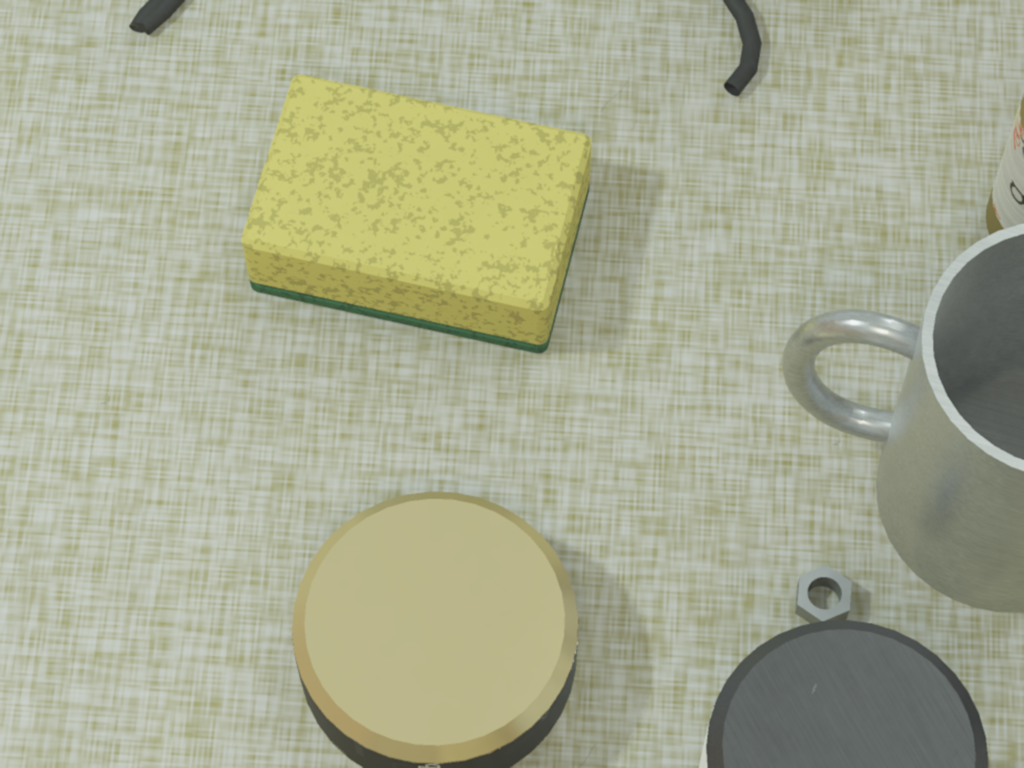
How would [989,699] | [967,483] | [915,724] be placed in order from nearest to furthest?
[915,724]
[967,483]
[989,699]

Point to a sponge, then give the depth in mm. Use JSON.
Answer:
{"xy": [418, 213], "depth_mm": 860}

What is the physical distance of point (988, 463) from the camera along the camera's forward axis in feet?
2.464

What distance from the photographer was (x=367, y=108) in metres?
0.876

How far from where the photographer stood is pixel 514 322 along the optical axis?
0.860m

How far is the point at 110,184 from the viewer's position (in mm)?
904

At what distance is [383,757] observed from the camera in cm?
79.5

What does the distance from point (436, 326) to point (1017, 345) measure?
7.25 inches

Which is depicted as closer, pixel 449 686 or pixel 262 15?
pixel 449 686

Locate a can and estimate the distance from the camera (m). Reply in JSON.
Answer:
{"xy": [436, 635], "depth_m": 0.802}

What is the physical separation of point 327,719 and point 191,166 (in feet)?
0.688

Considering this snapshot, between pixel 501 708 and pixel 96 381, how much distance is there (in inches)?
7.13

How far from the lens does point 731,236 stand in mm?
896

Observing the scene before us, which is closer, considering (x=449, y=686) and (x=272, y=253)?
(x=449, y=686)

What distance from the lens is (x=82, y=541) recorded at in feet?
2.796

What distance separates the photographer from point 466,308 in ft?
2.819

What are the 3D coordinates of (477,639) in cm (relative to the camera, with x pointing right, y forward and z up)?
(-1.0, 80.2, -7.5)

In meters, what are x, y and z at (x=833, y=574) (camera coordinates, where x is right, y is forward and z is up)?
(0.099, 0.838, -0.059)

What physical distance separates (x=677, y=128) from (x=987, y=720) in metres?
0.225
